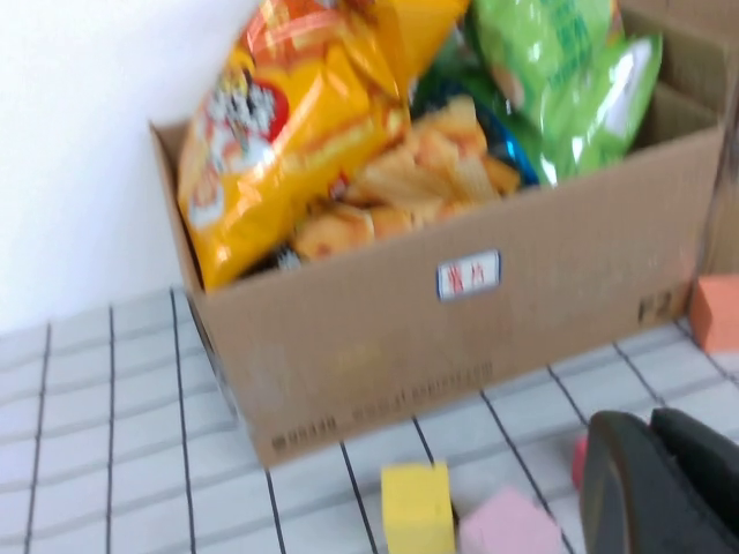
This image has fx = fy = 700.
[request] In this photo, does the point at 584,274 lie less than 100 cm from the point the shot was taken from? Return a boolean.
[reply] true
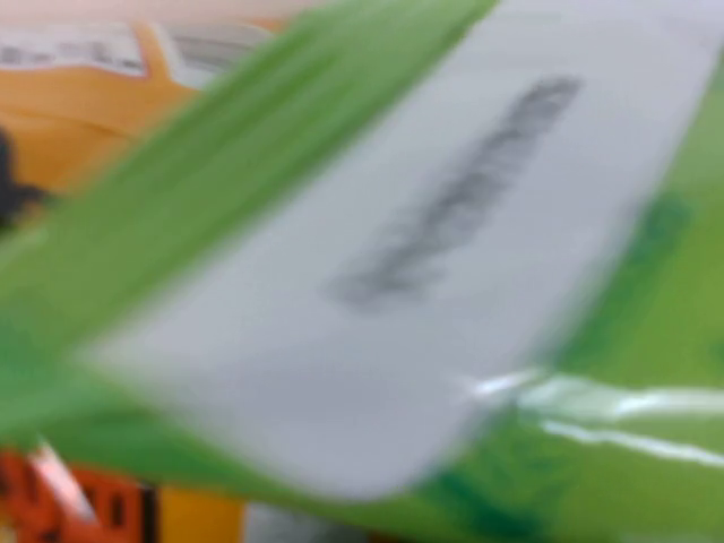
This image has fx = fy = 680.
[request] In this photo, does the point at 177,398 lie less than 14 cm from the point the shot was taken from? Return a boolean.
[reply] true
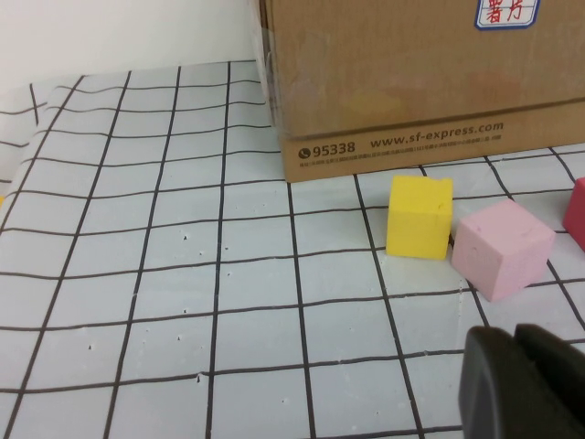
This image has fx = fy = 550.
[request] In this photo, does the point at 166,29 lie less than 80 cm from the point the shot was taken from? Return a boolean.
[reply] true
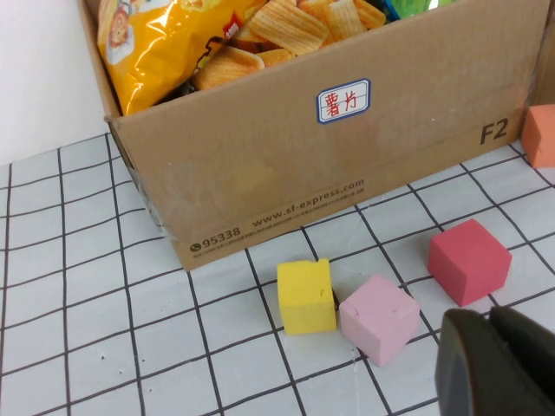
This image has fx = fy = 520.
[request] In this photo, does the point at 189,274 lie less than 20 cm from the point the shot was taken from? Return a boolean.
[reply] false
